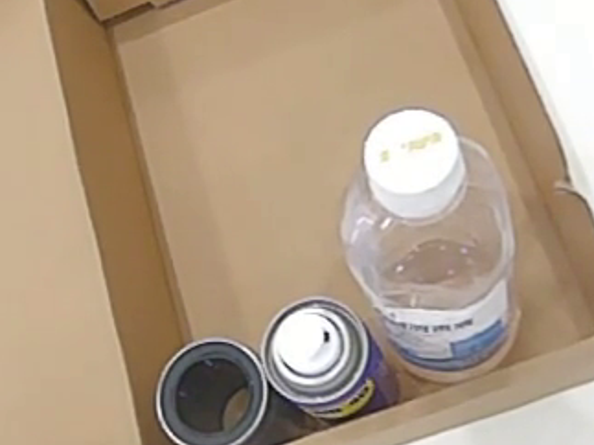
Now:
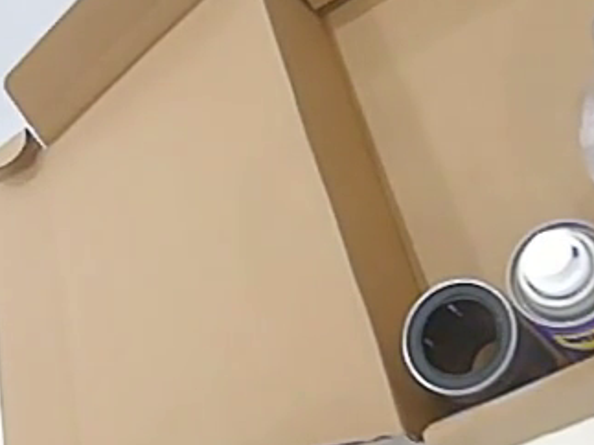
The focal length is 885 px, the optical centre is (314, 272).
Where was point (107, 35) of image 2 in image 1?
out of view
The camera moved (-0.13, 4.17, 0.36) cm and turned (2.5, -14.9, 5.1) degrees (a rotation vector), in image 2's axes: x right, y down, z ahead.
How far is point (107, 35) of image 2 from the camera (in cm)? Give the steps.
In image 1: out of view, so can't triangulate
Estimated depth ≈ 55.2 cm
